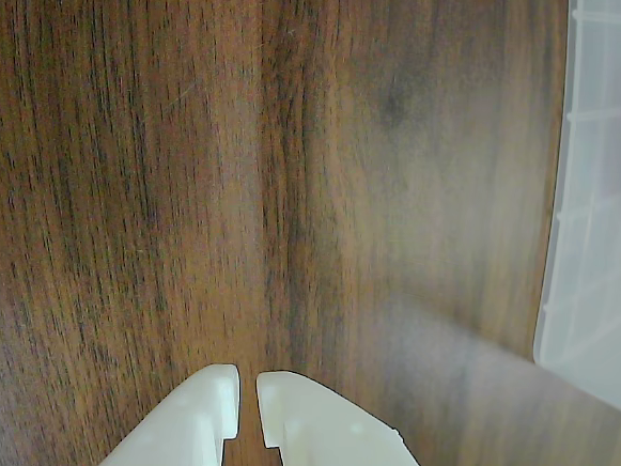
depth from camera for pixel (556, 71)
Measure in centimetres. 22.5
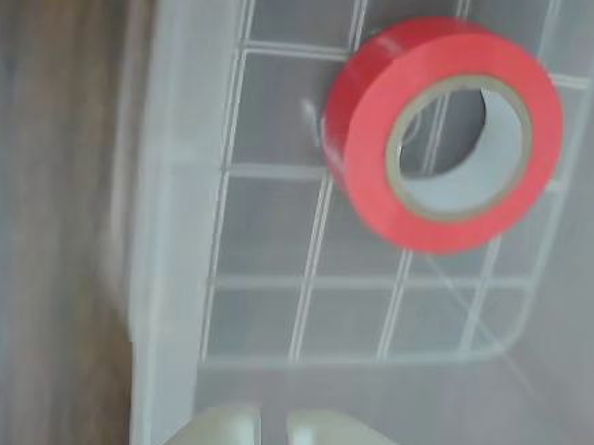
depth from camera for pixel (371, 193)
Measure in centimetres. 18.7
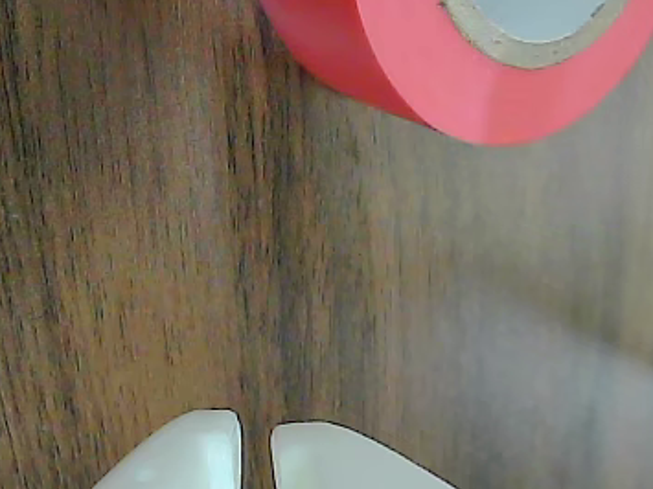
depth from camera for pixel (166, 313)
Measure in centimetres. 15.8
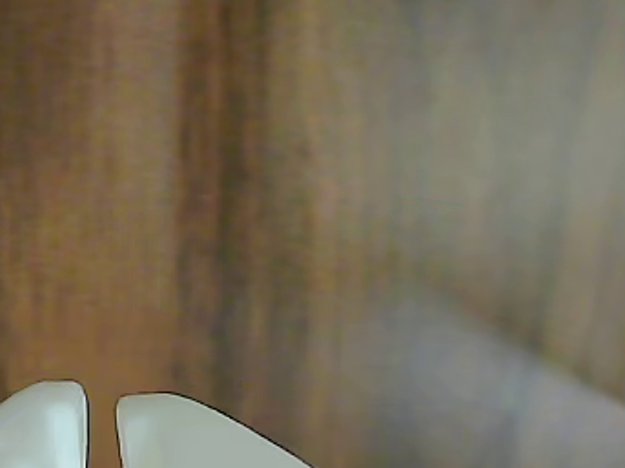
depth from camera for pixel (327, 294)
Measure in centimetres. 19.9
